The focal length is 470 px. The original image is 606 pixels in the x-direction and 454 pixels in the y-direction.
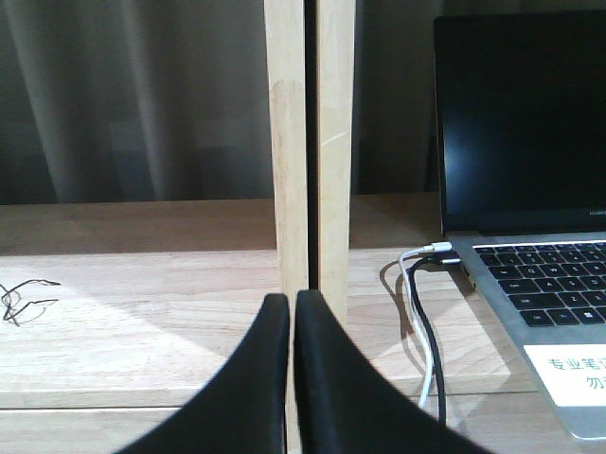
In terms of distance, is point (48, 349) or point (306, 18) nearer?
point (306, 18)

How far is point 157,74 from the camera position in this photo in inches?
23.94

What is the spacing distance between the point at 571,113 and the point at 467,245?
6.80 inches

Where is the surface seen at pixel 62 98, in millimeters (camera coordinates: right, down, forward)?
(-295, -141, 611)

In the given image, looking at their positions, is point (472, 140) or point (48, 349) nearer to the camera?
point (48, 349)

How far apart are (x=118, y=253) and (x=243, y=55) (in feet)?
0.98

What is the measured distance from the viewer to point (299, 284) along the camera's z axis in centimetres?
27.9

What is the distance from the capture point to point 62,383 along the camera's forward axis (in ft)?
1.06

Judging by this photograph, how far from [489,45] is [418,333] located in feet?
0.98

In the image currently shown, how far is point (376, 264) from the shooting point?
441 millimetres

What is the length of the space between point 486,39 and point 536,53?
51mm

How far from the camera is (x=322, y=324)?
0.10 metres

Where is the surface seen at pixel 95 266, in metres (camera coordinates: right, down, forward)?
(-0.189, 0.057, 0.455)

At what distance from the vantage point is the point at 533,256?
42.1 centimetres

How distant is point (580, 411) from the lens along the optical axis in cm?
27.8

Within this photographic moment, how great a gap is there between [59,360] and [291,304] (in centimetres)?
20.5

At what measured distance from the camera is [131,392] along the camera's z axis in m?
0.32

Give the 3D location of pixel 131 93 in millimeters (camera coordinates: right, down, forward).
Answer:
(-212, -151, 622)

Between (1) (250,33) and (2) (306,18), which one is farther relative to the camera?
(1) (250,33)

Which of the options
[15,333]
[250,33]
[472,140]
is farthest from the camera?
[250,33]

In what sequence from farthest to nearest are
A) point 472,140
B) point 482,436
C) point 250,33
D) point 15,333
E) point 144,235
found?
point 250,33 → point 144,235 → point 472,140 → point 15,333 → point 482,436

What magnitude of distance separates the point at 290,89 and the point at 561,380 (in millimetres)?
249

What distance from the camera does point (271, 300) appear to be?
0.361 feet
